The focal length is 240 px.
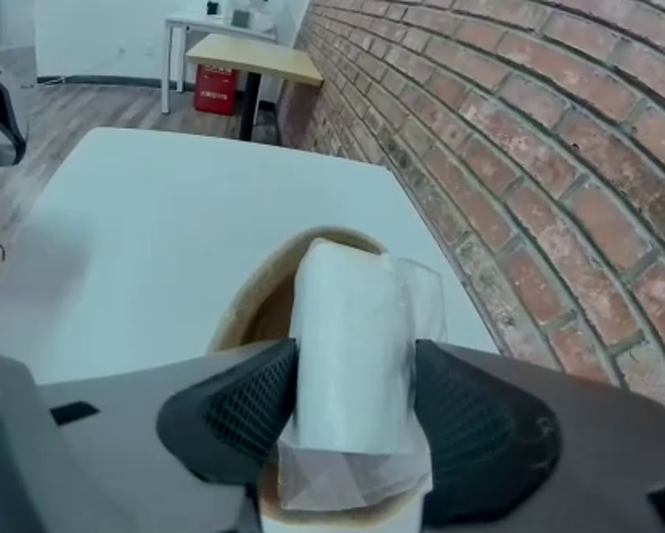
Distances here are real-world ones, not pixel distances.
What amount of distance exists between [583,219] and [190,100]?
103.30 inches

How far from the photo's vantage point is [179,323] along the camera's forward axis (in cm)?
20.9

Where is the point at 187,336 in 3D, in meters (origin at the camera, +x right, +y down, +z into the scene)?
(-0.130, 0.065, 0.207)

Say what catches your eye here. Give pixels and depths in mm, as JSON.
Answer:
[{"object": "white packet", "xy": [350, 362], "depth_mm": 87}]

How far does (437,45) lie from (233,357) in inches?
23.63

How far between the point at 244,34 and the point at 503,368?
206.2cm

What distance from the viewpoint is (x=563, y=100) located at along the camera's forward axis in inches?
7.21

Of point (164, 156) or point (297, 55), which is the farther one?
point (297, 55)

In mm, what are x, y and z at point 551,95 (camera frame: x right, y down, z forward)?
(283, -213, 194)

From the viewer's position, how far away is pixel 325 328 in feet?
0.317

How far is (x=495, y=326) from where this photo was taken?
31.3 centimetres

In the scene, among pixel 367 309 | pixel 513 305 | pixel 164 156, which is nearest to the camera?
pixel 367 309

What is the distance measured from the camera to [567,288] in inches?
8.59

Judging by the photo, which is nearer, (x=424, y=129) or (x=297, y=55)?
(x=424, y=129)

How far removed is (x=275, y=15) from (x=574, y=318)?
209.8 cm

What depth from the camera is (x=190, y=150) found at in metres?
0.338

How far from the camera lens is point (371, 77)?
570 mm

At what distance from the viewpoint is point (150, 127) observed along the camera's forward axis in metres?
1.397
